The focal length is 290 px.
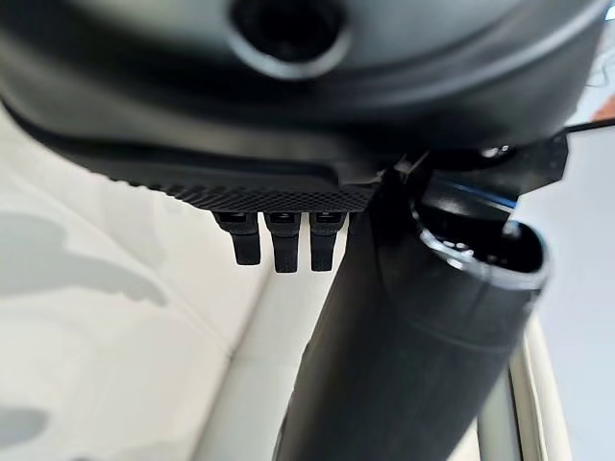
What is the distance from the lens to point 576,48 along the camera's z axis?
0.134 feet

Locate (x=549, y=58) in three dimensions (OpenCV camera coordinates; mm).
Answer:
(32, -26, 41)

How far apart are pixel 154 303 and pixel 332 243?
0.263 meters

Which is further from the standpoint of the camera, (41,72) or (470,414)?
(470,414)

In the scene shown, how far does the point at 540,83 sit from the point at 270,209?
2.99 inches

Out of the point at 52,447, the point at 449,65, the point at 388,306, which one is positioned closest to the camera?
the point at 449,65

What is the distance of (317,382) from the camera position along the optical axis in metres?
0.084

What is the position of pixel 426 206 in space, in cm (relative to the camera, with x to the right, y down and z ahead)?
(2.4, -0.8, 6.5)

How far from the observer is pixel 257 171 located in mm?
62

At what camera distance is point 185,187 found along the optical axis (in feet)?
0.240

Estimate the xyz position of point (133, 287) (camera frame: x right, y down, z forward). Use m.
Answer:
(-0.195, 0.048, 0.303)

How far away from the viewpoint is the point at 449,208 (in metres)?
0.066

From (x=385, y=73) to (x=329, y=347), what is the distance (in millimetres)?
66

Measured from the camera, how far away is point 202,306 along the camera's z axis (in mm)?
394

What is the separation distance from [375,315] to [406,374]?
15 millimetres

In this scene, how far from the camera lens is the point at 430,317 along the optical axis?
0.061 m

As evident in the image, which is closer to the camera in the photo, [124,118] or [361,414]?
[124,118]

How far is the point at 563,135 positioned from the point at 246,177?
66 mm

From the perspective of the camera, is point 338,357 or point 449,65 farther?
point 338,357

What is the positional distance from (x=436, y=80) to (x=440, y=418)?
72mm

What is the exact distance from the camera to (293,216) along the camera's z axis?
0.473ft

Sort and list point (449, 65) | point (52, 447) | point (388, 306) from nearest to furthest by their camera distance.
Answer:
point (449, 65)
point (388, 306)
point (52, 447)

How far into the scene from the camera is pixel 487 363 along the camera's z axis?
0.205ft
